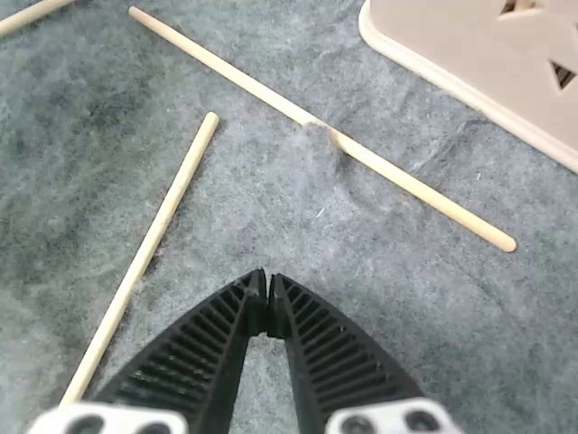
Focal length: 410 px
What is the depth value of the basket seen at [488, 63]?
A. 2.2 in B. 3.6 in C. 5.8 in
C.
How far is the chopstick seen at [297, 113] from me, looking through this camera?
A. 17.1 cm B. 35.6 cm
A.
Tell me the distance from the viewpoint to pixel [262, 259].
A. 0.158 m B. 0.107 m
A.
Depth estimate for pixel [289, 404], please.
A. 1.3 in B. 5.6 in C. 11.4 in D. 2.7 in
B.
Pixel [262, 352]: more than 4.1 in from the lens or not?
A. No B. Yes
B.
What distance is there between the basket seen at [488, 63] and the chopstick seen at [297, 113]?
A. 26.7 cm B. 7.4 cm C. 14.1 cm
B.
